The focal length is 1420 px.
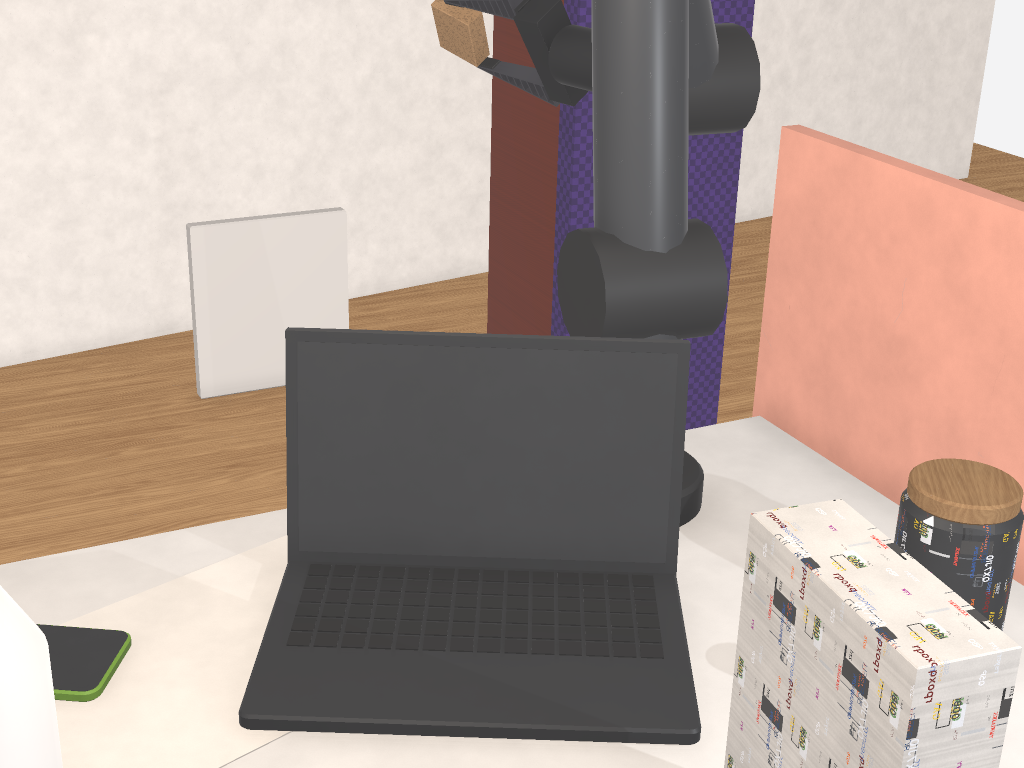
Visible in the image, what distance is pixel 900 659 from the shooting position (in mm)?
640

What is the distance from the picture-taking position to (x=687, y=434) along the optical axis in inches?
53.51

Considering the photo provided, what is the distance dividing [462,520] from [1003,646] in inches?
20.11

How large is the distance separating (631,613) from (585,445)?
0.129 m

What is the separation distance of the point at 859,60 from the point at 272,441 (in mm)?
2948

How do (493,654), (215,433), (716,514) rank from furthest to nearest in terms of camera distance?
1. (215,433)
2. (716,514)
3. (493,654)

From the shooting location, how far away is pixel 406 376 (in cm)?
105.7

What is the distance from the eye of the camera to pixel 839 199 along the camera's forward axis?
1244mm

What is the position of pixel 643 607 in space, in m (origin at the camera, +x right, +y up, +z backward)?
(0.097, -0.165, -1.045)

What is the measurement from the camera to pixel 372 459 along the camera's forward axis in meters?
1.074

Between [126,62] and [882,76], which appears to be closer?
[126,62]

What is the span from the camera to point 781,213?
132.3cm

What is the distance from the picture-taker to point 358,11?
397.8 cm

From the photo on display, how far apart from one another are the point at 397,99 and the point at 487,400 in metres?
3.215

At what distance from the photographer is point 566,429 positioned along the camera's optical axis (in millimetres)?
1065

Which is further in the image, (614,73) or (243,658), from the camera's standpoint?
(614,73)

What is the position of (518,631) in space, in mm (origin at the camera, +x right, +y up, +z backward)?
(5, -176, -1011)
